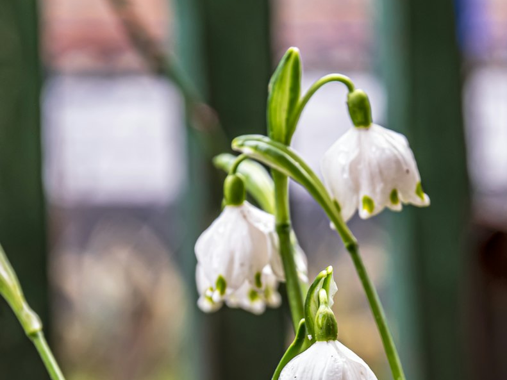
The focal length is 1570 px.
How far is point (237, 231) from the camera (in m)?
0.354
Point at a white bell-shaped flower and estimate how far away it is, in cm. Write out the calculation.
Location: (238, 256)
Edge pixels: (238, 306), (240, 177)
Size in the image = sqrt((240 - 238)**2 + (306 - 177)**2) = 129 px
Physical size ~ 2.9 cm
Depth = focal length * physical size / size in the image = 1570 * 2.9 / 129 = 35.3 cm
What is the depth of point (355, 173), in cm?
35.2
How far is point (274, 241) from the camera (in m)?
0.364
